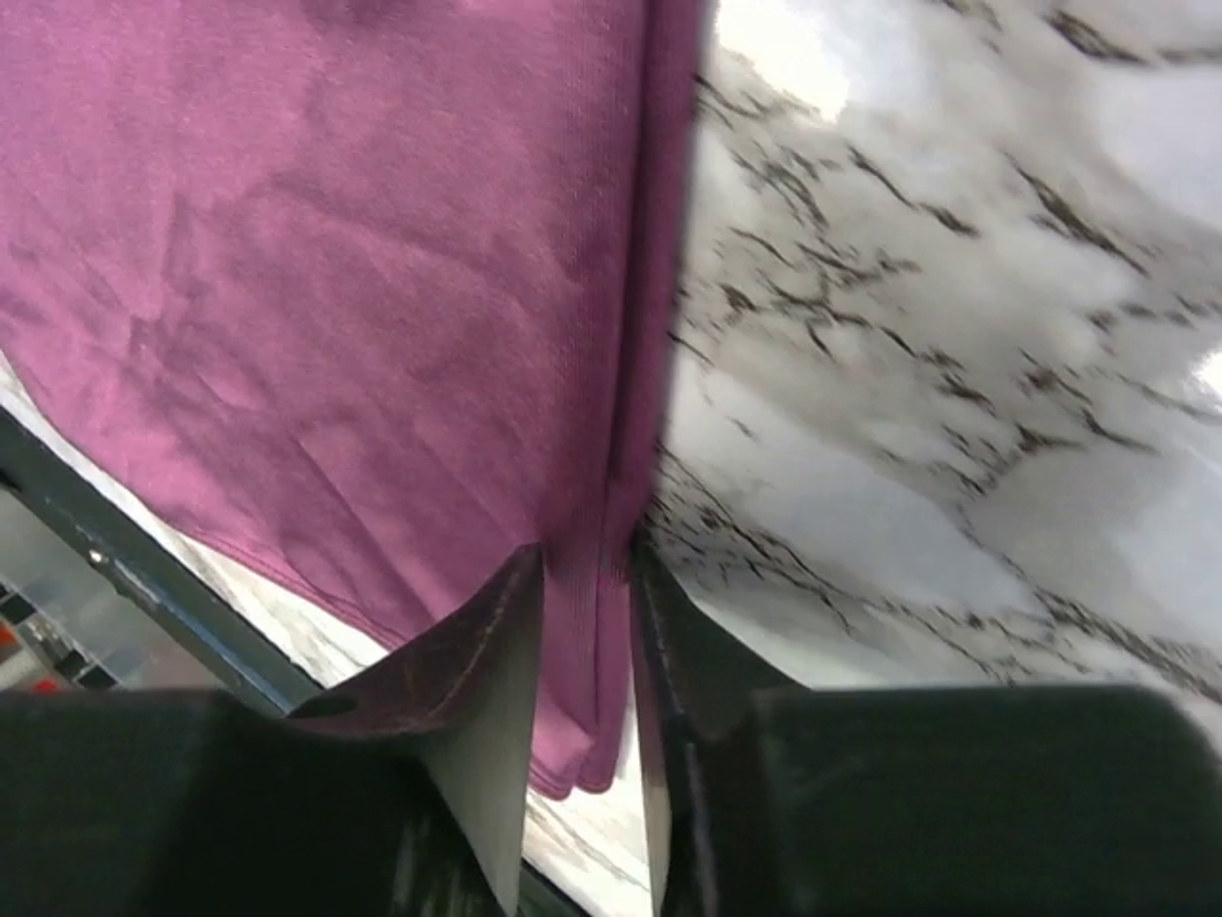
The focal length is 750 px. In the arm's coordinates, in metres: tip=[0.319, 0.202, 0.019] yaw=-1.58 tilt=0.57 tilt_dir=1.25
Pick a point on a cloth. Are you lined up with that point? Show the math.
Cloth: at (337, 256)
Going straight down, the gripper lands at: (593, 551)
Offset right in the image ≈ -0.057 m
Offset up in the image ≈ 0.049 m
Image right, in the arm's axes = (cos(yaw), sin(yaw)) = (cos(-1.58), sin(-1.58)) = (-0.009, -1.000)
Image up, in the arm's axes = (-sin(yaw), cos(yaw)) = (1.000, -0.009)
Move = offset right · image right + offset up · image up = -0.057 · (-0.009, -1.000) + 0.049 · (1.000, -0.009) = (0.050, 0.057) m
Target = tip + move = (0.319, 0.202) + (0.050, 0.057) = (0.369, 0.259) m
Length of the move = √(0.050² + 0.057²) = 0.076 m
Lined up (within 0.02 m)? 0.076 ≥ 0.02, so no
